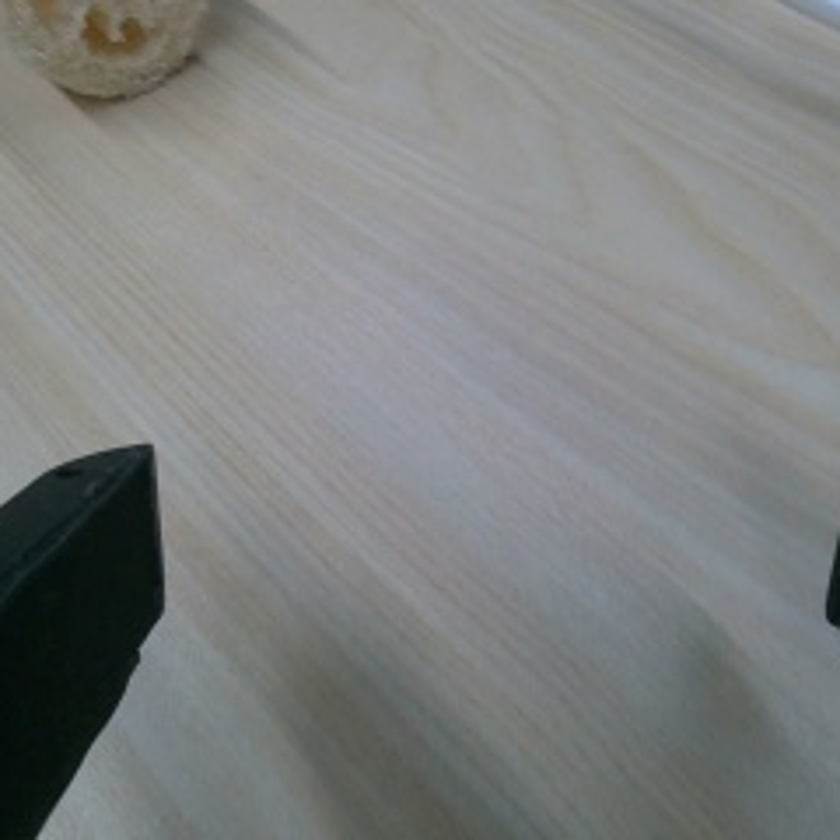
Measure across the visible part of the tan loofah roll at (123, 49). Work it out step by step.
True span ≈ 3.9 cm
Edge pixels: (15, 49), (190, 49)
Span in pixels = 190 − 15 = 175 px
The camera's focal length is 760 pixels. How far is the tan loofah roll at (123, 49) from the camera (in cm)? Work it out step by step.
Depth = focal length × true span / span in pixels = 760 × 3.9 / 175 = 16.9 cm
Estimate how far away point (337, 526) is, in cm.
13.1
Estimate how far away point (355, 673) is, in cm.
12.0
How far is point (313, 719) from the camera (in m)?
0.117
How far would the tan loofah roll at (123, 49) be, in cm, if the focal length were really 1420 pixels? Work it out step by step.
Depth = focal length × true span / span in pixels = 1420 × 3.9 / 175 = 31.6 cm
